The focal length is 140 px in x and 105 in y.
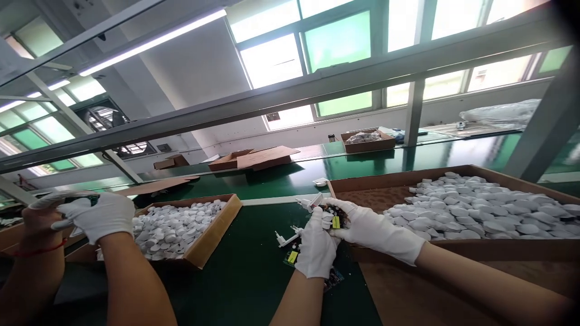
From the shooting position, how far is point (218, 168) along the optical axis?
3.522 feet

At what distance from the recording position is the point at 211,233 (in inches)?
14.09

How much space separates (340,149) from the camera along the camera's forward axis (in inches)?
39.83

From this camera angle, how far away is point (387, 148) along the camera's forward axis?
783 mm

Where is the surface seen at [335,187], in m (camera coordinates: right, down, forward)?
(0.154, 0.108, 0.456)

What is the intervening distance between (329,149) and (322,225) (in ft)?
2.901

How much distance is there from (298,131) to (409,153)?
1.720m

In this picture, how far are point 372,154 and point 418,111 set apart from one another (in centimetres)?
32.9

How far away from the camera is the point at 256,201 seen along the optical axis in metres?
0.555

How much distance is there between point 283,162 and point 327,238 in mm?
679

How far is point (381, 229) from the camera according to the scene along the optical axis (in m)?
0.214

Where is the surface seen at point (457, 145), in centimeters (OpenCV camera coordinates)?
(265.2, -34.4, 220.2)

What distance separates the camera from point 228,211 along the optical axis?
439 mm

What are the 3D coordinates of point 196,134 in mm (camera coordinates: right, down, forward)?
(-1433, -577, 2228)

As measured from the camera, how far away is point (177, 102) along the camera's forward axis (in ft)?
6.215

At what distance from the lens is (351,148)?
851mm

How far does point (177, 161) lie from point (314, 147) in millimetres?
2770
